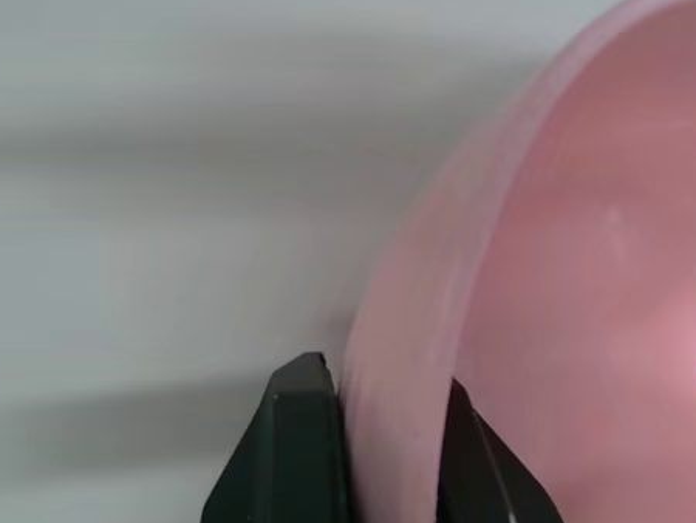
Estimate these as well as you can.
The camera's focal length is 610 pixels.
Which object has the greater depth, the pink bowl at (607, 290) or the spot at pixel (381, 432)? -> That would be the pink bowl at (607, 290).
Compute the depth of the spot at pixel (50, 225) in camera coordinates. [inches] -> Approximately 4.3 in.
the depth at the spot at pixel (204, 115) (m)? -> Approximately 0.125 m.
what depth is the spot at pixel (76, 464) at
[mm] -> Somewhere near 102 mm.
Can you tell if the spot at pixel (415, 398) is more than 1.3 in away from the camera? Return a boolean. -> true
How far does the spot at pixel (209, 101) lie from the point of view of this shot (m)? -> The depth is 0.125 m.
